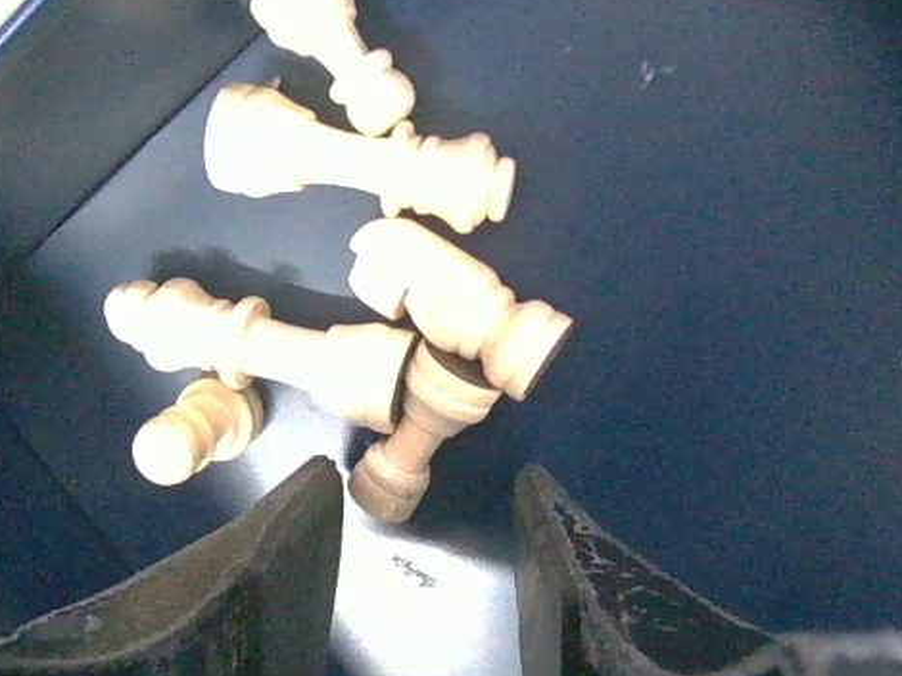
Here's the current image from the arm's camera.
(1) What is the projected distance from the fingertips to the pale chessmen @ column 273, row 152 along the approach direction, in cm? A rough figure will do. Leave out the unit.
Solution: 3
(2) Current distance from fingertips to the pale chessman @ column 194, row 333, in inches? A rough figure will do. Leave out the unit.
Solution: 2
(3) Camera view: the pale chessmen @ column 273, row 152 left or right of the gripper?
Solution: left
